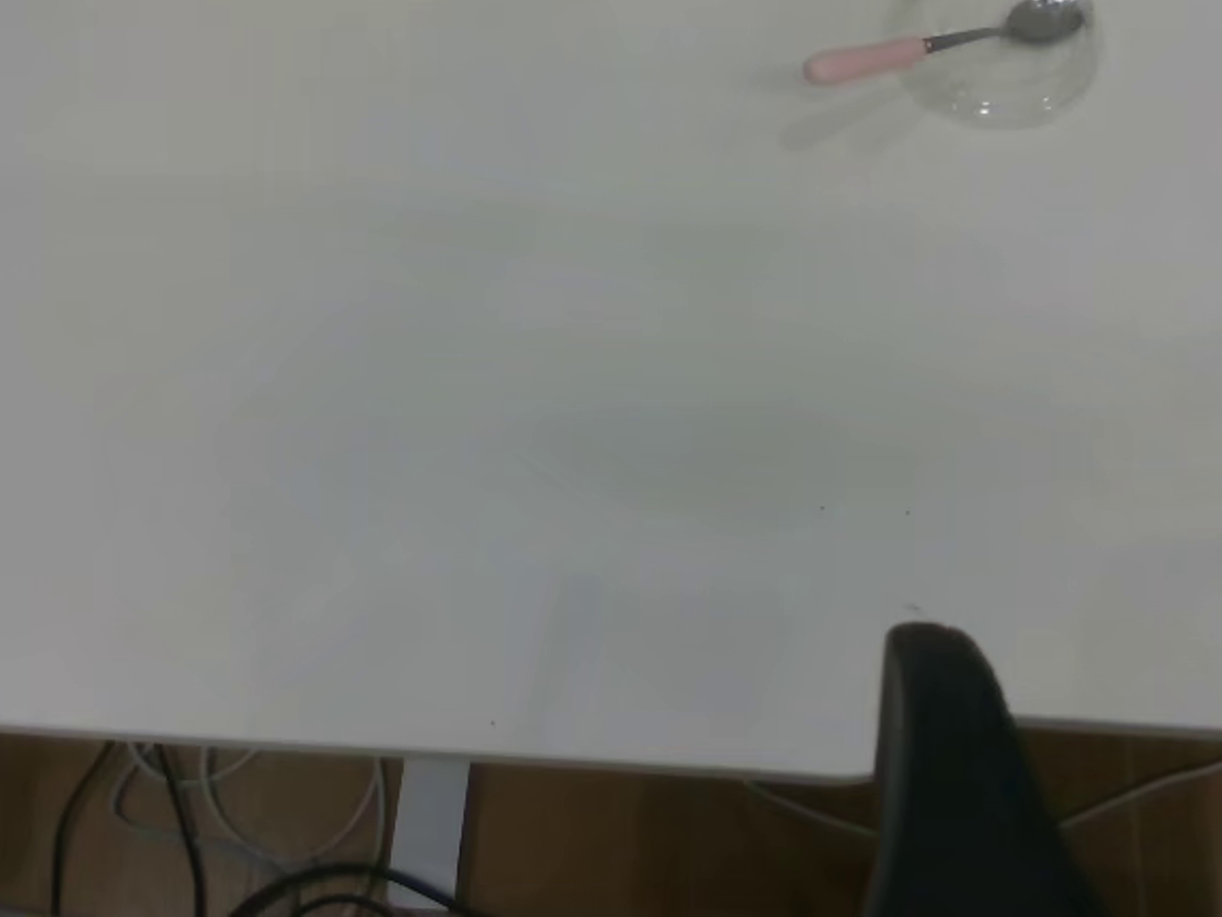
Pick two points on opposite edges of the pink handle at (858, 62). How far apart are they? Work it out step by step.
True size ~ 5.4 cm
Opposite edges: (803, 72), (926, 52)
Size in pixels = sqrt((926 - 803)**2 + (72 - 52)**2) = 125 px
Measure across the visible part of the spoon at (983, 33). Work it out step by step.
True size ~ 12.6 cm
Opposite edges: (817, 83), (1088, 3)
Size in pixels = sqrt((1088 - 817)**2 + (83 - 3)**2) = 283 px
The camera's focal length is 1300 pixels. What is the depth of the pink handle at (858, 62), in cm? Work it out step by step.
Distance = focal length * true size / size in pixels = 1300 * 5.4 / 125 = 56.2 cm
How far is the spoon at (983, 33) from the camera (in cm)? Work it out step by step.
Distance = focal length * true size / size in pixels = 1300 * 12.6 / 283 = 57.9 cm
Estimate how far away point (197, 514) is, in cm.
48.3
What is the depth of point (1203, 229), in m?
0.535
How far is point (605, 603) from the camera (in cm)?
47.0
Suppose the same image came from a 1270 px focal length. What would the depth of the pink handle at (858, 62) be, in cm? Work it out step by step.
Distance = focal length * true size / size in pixels = 1270 * 5.4 / 125 = 54.9 cm
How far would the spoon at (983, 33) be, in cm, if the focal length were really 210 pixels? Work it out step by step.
Distance = focal length * true size / size in pixels = 210 * 12.6 / 283 = 9.3 cm
